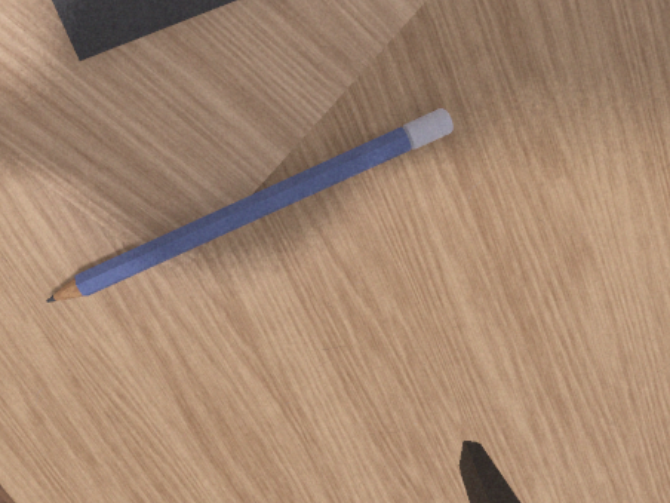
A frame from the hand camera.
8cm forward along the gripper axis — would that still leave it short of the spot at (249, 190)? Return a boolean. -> true
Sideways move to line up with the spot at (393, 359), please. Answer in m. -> That's 0.057m right.
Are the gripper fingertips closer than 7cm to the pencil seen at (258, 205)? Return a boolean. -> false
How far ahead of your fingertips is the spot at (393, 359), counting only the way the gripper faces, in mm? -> The spot at (393, 359) is 123mm ahead.
